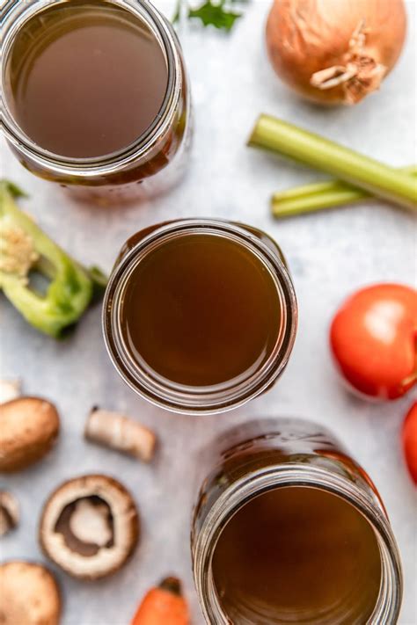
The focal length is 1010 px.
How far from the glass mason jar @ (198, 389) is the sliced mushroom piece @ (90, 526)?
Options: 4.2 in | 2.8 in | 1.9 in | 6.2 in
4.2 in
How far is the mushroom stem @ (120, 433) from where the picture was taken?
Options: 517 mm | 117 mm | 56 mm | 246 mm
517 mm
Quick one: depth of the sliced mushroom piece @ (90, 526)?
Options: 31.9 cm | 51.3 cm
51.3 cm
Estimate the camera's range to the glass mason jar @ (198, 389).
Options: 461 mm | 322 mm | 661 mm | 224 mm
461 mm
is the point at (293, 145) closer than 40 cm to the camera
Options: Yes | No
No
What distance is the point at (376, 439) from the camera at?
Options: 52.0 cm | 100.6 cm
52.0 cm
